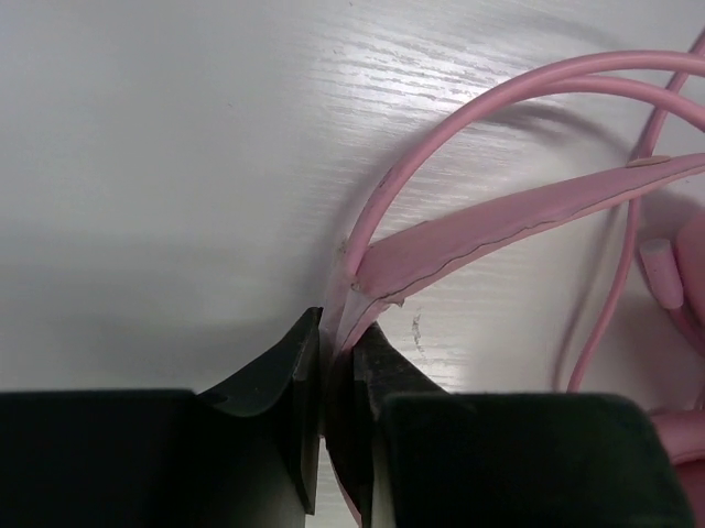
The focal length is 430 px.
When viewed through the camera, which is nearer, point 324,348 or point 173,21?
point 324,348

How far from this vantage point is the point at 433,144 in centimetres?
15.0

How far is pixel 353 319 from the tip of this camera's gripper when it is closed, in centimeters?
3.8

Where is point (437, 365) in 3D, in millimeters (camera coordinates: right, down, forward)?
(33, 39, 174)

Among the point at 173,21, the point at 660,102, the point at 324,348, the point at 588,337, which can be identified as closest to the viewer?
the point at 324,348

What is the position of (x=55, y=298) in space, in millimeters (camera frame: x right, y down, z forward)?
(-101, 10, 144)

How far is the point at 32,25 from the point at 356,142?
0.104 metres

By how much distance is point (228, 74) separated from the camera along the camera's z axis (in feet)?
0.462

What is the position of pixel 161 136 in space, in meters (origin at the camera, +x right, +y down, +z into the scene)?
(-0.064, -0.044, 0.141)

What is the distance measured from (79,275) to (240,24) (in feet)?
0.325

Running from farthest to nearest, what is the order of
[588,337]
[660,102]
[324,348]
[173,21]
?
[588,337] > [660,102] > [173,21] > [324,348]

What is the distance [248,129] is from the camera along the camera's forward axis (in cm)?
14.5

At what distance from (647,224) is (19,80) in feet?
0.761

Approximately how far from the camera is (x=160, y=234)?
0.146 metres

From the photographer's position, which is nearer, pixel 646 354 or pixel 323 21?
pixel 323 21

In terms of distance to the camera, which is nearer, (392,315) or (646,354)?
(392,315)

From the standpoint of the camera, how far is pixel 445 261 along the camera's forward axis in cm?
12.0

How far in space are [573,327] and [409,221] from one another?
3.41 inches

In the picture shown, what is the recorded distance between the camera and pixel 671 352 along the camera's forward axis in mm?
193

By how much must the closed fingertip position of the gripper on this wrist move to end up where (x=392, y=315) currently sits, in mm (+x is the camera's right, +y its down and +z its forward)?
(20, 1, 17)

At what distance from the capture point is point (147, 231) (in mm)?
145

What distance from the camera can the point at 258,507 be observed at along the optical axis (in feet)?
0.207

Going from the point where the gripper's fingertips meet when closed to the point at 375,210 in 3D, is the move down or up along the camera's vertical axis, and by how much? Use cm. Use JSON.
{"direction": "up", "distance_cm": 3.6}

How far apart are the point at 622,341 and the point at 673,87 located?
10.5 cm

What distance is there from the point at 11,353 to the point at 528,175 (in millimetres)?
196

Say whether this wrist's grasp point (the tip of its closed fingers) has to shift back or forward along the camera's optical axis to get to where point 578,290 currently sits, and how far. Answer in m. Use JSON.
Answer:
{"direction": "forward", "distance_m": 0.029}

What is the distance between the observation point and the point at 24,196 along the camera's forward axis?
0.137 metres
